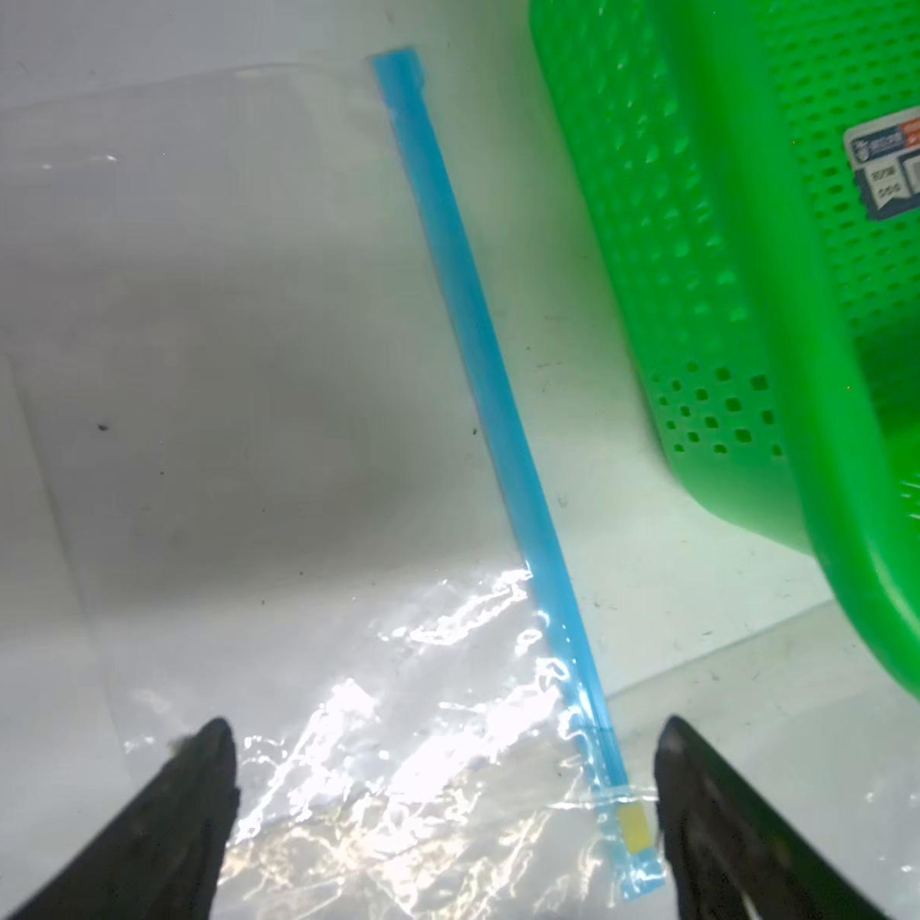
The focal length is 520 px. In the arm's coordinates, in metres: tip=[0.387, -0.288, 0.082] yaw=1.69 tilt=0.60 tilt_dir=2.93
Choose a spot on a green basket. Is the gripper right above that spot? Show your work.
Green basket: at (708, 106)
Spot straight below the gripper: (391, 638)
Offset right in the picture ≈ 0.048 m
Offset up in the picture ≈ 0.111 m
Picture right, in the arm's axes = (cos(yaw), sin(yaw)) = (cos(1.69), sin(1.69)) = (-0.119, 0.993)
Picture up, in the arm's axes = (-sin(yaw), cos(yaw)) = (-0.993, -0.119)
Move = offset right * picture right + offset up * picture up = 0.048 * (-0.119, 0.993) + 0.111 * (-0.993, -0.119) = (-0.116, 0.034) m
Target = tip + move = (0.387, -0.288) + (-0.116, 0.034) = (0.271, -0.254) m
Length of the move = sqrt((-0.116)^2 + 0.034^2) = 0.121 m
Lined up (within 0.02 m)? 0.121 >= 0.02, so no
